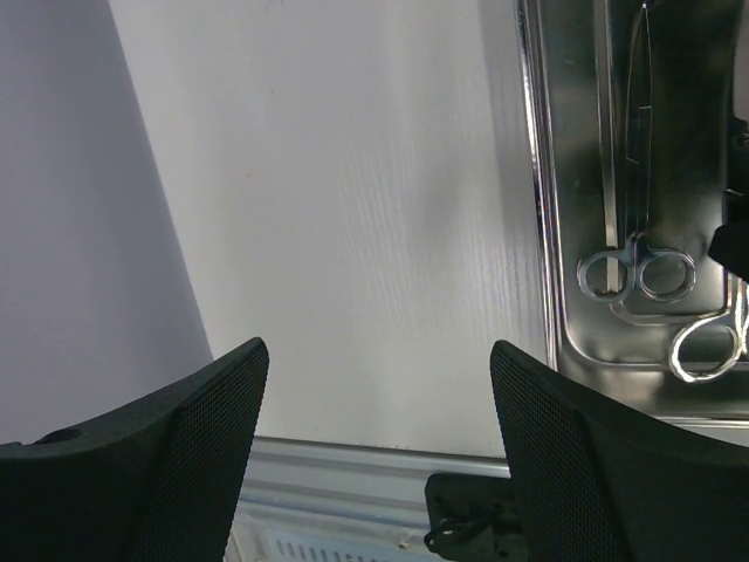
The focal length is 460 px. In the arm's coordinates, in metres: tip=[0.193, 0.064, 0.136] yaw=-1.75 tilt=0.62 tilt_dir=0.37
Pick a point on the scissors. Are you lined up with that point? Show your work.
Scissors: at (638, 254)
Spot straight below the gripper: (459, 251)
Gap right in the image ≈ 0.090 m
Gap up in the image ≈ 0.008 m
Image right, in the arm's axes = (cos(yaw), sin(yaw)) = (cos(-1.75), sin(-1.75)) = (-0.178, -0.984)
Image up, in the arm's axes = (-sin(yaw), cos(yaw)) = (0.984, -0.178)
Move = gap right × image right + gap up × image up = 0.090 × (-0.178, -0.984) + 0.008 × (0.984, -0.178) = (-0.008, -0.090) m
Target = tip + move = (0.193, 0.064) + (-0.008, -0.090) = (0.185, -0.026) m
Distance to move = √((-0.008)² + (-0.090)²) = 0.090 m
Lined up (within 0.02 m)? 0.090 ≥ 0.02, so no
